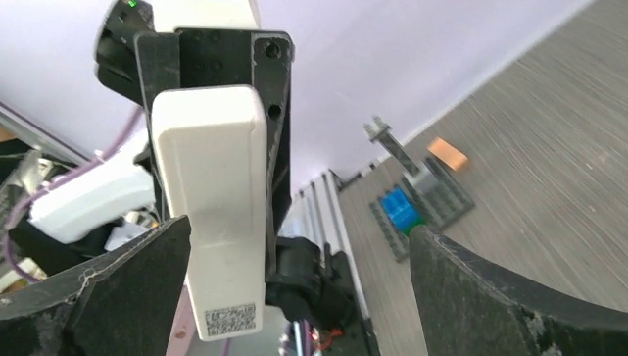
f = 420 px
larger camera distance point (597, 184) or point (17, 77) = Point (17, 77).
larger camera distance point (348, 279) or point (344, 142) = Point (344, 142).
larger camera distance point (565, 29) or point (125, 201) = Point (565, 29).
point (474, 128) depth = 24.9 inches.
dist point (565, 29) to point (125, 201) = 25.2 inches.
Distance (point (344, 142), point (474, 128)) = 9.8 inches.
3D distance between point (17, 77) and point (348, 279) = 23.7 inches.
